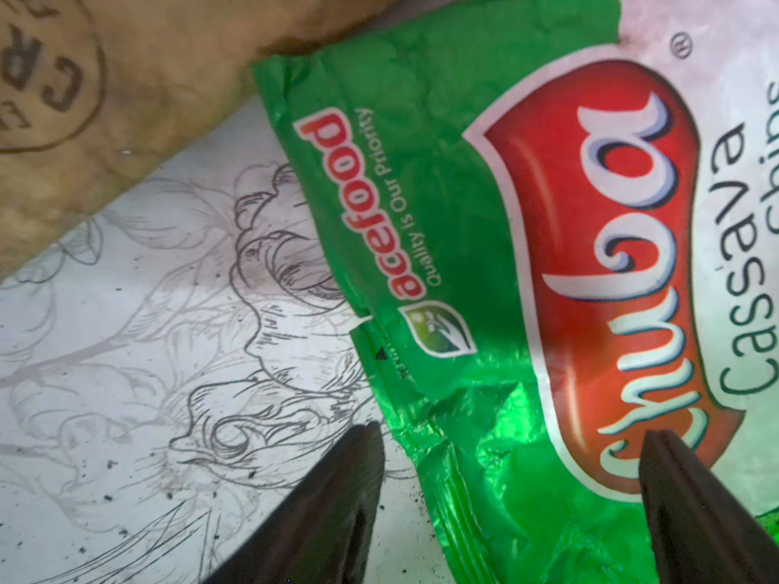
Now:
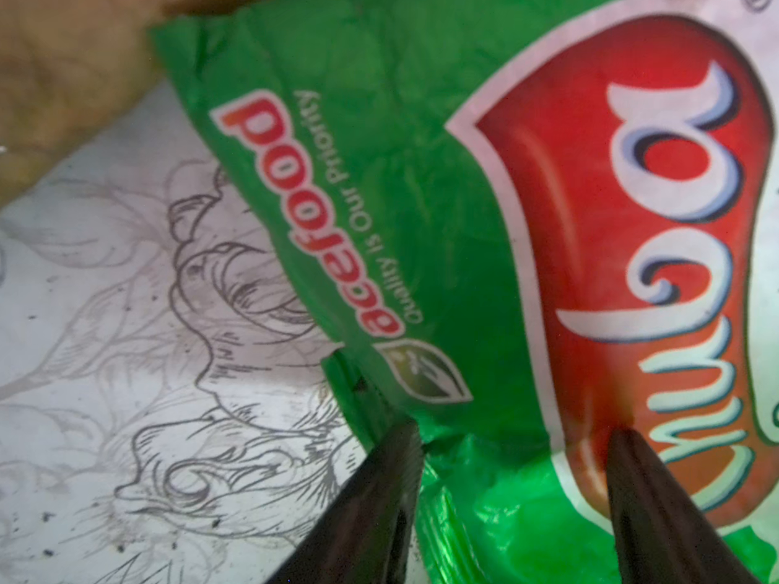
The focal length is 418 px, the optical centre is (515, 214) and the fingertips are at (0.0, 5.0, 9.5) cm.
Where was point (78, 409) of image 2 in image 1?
[147, 369]
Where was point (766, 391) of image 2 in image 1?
[713, 358]
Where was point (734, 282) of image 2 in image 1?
[679, 259]
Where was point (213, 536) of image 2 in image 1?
[248, 486]
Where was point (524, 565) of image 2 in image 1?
[517, 512]
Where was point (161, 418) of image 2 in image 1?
[214, 378]
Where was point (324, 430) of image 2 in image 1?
[348, 392]
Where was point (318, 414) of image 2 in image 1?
[343, 377]
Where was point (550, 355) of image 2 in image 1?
[538, 312]
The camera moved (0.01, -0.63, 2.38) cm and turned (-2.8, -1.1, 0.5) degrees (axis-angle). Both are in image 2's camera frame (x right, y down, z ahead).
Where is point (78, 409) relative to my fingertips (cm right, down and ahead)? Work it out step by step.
Same point in image 1: (147, 369)
Lens distortion: small
With the camera's turn undone = (147, 369) rotated by (2.8, 1.1, -0.5) degrees = (168, 347)
Disparity in x = 168 − 78 = 90 px
Pixels from centre = 168 − 515 = -347 px
Depth = (focal length × move right − pixels from centre × move ahead) / disparity = (418 × 0.01 − (-347) × 2.38) / 90 = (4.18 − (-825.86)) / 90 = 830.04 / 90 = 9.2 cm
Right of the camera ≈ -9.7 cm
Down from the camera ≈ 4.1 cm
From the fingertips = (right, down, depth) − fingertips = (-9.7, 4.1, 9.2) − (0.0, 5.0, 9.5) = (-9.7, -0.9, -0.3) cm
Between the fingers? no
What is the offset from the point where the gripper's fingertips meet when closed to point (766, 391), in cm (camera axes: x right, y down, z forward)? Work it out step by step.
Same point in image 1: (713, 358)
Lens distortion: small
With the camera's turn undone = (713, 358) rotated by (2.8, 1.1, -0.5) degrees = (721, 335)
Disparity in y = 335 − 391 = -56 px
Pixels from centre = 335 − 214 = 121 px
Depth = (focal length × move down − pixels from centre × move ahead) / disparity = (418 × (-0.63) − 121 × 2.38) / (-56) = (-263.34 − 287.98) / (-56) = -551.32 / (-56) = 9.8 cm
Right of the camera ≈ 5.9 cm
Down from the camera ≈ 3.9 cm
From the fingertips = (right, down, depth) − fingertips = (5.9, 3.9, 9.8) − (0.0, 5.0, 9.5) = (5.9, -1.1, 0.3) cm
Between the fingers? no
